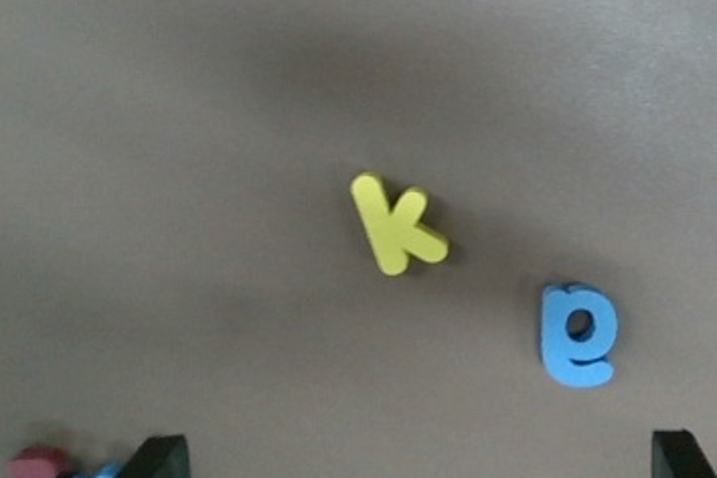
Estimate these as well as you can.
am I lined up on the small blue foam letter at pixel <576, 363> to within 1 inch No.
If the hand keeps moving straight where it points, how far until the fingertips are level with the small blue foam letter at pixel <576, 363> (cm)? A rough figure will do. 9 centimeters.
